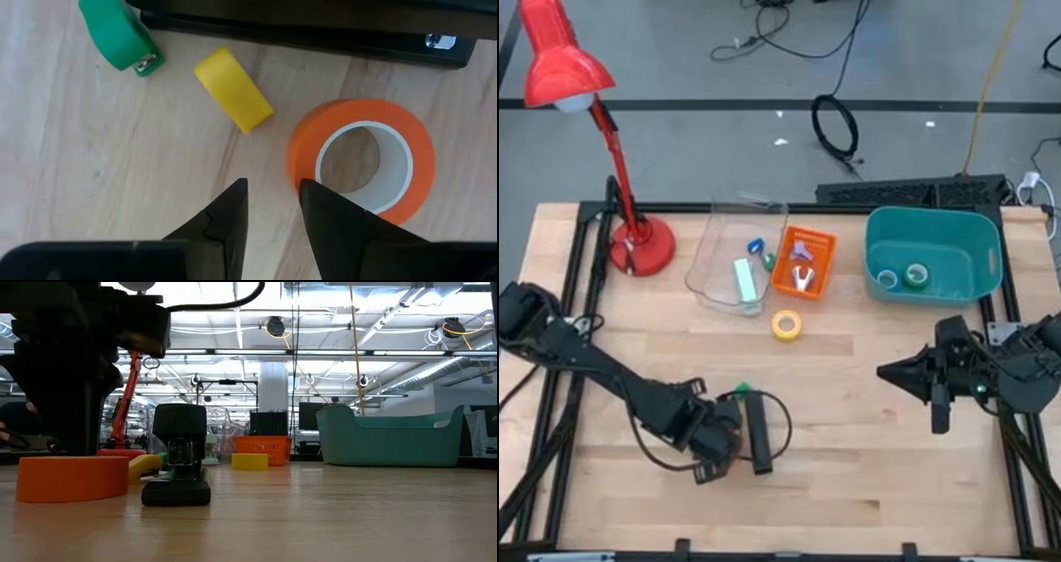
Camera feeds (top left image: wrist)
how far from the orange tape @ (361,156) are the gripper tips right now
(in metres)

approximately 0.053 m

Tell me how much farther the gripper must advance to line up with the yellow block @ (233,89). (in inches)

approximately 0.4 in

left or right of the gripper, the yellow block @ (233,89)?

left

